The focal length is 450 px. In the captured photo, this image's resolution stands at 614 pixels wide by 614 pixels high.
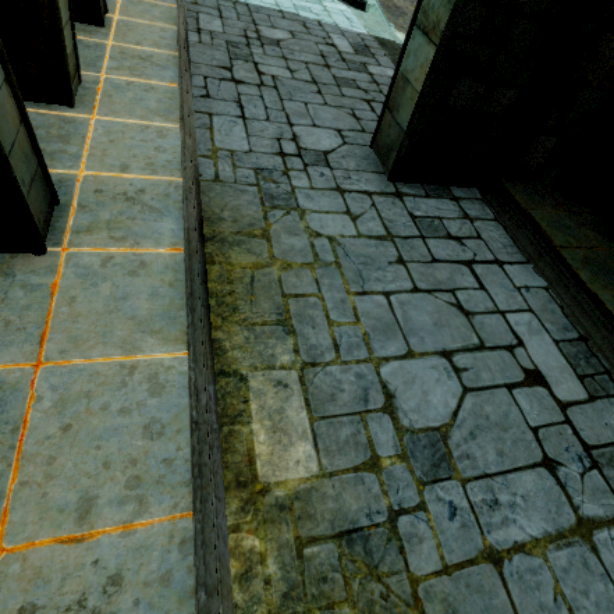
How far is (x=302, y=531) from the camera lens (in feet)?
10.3

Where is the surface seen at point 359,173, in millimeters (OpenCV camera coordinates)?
(785, -1946, 6262)

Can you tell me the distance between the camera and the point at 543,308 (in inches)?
203

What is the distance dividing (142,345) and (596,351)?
185 inches

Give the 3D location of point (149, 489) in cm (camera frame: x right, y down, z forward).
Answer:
(-91, 106, 286)

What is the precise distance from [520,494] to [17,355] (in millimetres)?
3840

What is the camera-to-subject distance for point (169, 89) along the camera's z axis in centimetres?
608

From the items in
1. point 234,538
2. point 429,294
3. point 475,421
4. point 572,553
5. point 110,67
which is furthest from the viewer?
point 110,67

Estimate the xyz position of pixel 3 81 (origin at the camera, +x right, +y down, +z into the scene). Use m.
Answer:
(-2.13, -1.61, 3.28)

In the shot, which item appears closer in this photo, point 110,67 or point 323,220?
point 323,220

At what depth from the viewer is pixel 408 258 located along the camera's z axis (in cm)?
522

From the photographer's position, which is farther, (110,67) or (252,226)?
(110,67)

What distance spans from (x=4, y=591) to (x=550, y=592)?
3291 mm

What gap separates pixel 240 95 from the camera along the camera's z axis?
707 centimetres

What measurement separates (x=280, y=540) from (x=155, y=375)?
1398 mm

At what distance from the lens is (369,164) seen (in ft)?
21.3

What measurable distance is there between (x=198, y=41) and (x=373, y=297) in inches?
257

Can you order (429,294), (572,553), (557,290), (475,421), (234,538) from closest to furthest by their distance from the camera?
(234,538), (572,553), (475,421), (429,294), (557,290)

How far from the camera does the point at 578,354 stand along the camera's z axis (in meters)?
4.73

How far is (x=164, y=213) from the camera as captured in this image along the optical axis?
4.45m

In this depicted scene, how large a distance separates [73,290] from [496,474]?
12.1 ft

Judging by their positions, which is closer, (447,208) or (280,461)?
(280,461)

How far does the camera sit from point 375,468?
11.5 ft
